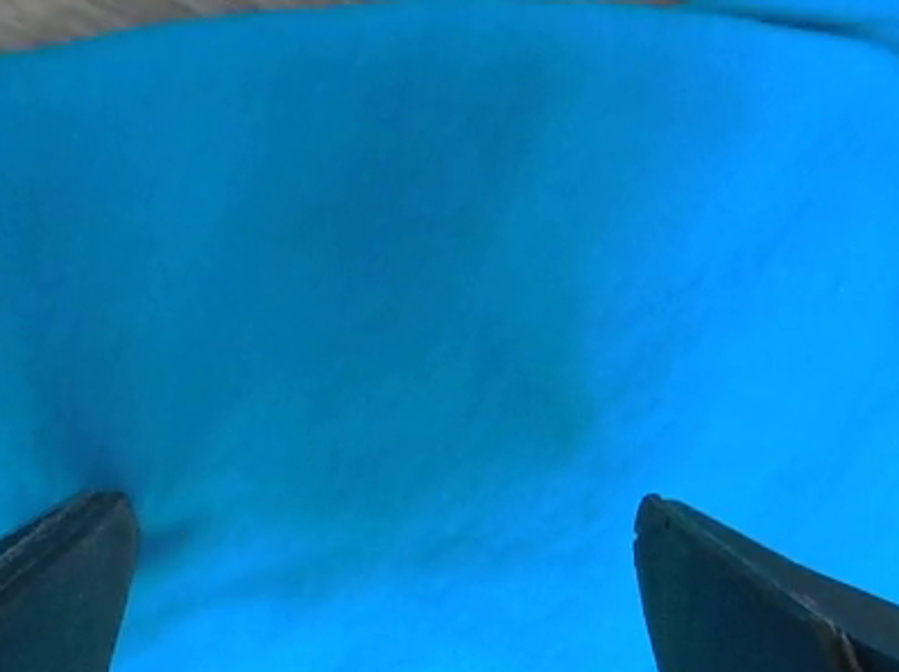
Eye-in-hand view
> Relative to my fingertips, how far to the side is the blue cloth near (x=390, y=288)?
Right by 0.2 centimeters
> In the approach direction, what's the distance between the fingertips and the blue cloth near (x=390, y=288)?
3.1 centimeters
